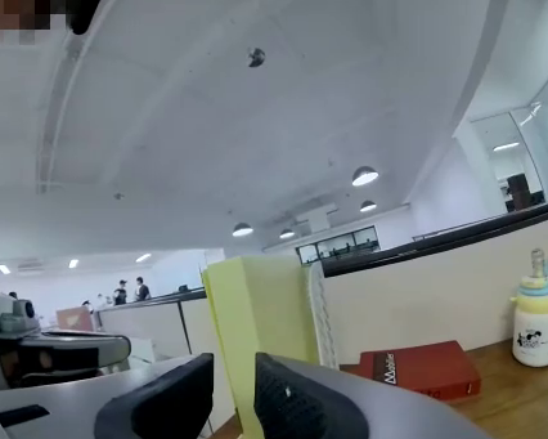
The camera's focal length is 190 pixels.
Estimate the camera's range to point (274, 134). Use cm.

Maybe 365.3 cm.

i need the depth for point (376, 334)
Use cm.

Depth: 44.0 cm.

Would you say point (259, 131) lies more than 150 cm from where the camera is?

yep

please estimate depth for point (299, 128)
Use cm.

Close to 363.7 cm.

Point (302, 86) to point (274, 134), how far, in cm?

That's roughly 102.3 cm.

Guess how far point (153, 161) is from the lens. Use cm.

Its depth is about 309.1 cm.

